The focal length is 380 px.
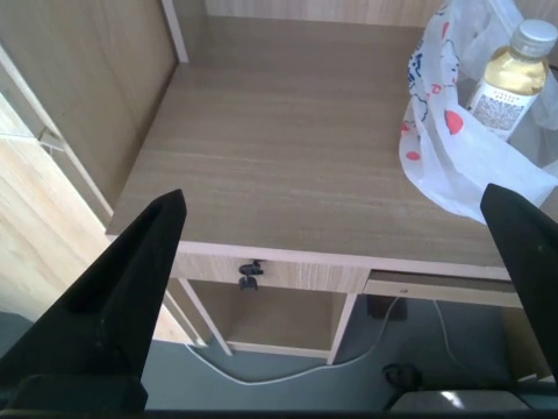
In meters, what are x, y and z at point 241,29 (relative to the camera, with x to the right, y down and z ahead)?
(-0.065, -0.311, 0.675)

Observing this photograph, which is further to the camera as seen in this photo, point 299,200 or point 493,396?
point 493,396

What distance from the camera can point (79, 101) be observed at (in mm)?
418

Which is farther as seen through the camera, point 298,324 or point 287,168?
point 298,324

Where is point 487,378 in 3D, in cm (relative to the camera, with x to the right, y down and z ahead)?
(54.5, 44.3, 97.1)

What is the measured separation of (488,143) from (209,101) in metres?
0.38

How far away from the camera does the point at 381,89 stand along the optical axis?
22.87 inches

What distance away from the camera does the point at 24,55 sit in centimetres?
34.0

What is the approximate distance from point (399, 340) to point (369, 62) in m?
0.75

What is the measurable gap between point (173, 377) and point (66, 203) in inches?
27.54

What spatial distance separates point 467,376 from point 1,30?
113.3cm

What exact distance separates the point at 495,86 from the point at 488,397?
87.5 centimetres

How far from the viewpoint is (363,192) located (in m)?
0.47

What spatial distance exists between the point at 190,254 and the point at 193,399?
657mm

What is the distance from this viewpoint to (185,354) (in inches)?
41.01

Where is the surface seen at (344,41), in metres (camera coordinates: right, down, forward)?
(0.111, -0.284, 0.652)

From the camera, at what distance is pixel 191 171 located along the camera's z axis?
0.49 meters

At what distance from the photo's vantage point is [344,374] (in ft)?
3.26

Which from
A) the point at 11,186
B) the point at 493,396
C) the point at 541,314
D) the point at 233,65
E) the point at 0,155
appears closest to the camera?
the point at 541,314

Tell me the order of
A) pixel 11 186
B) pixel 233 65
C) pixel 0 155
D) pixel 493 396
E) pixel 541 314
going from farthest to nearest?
pixel 493 396
pixel 233 65
pixel 11 186
pixel 0 155
pixel 541 314

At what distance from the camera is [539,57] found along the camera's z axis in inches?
14.53

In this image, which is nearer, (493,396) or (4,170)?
(4,170)

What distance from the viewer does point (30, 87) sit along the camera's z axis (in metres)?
0.35
